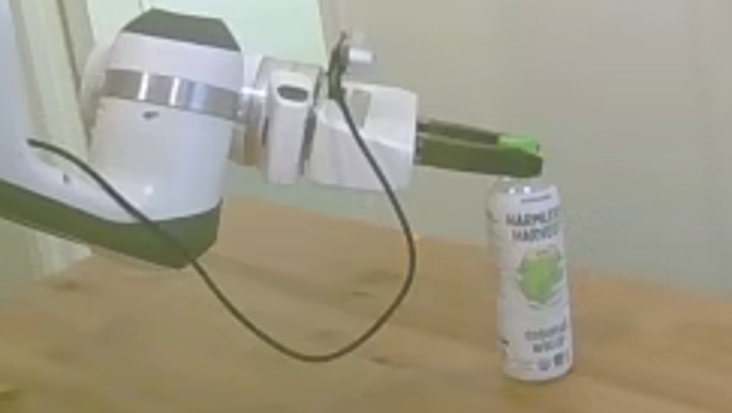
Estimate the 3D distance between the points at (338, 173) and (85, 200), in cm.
18.0
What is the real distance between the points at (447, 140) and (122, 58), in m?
0.25
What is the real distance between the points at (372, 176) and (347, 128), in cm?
3.8
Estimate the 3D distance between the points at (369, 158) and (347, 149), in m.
0.02
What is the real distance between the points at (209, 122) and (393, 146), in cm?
12.8
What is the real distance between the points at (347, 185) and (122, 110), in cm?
16.4
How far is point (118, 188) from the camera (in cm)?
78.4
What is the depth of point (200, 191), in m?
0.80
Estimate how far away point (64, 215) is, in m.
0.73
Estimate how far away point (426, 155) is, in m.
0.90
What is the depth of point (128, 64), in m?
0.81
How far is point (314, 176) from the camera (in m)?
0.84
